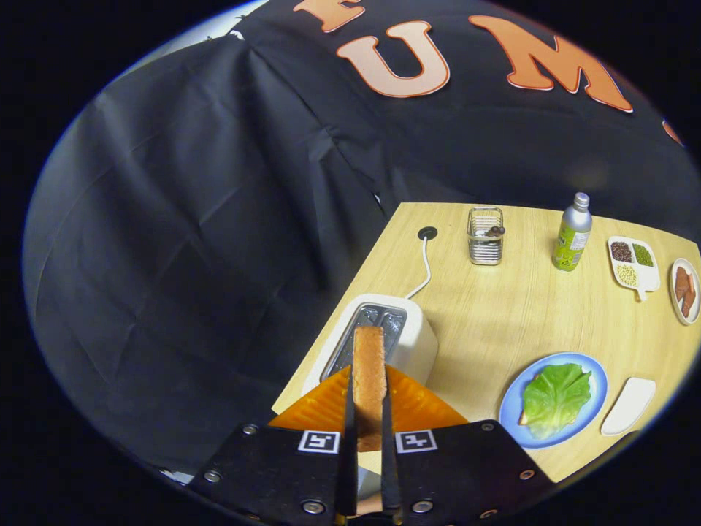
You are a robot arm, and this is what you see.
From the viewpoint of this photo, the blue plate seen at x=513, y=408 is 24 cm away.
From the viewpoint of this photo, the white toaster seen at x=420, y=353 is 29 cm away.
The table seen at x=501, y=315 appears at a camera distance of 38 cm.
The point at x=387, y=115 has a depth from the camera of 66 cm.
